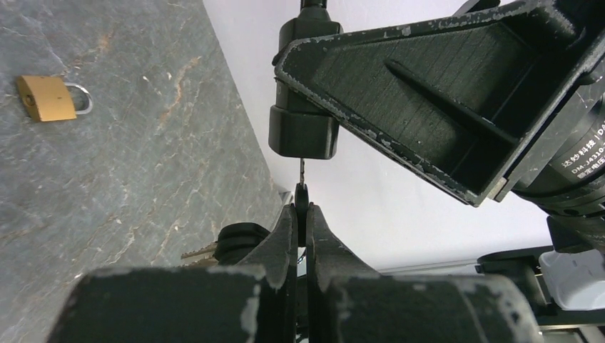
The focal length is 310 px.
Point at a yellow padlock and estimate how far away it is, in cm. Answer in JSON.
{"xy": [47, 100], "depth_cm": 24.9}
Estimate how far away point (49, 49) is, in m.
0.272
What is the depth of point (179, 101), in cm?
42.7
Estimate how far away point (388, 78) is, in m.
0.103
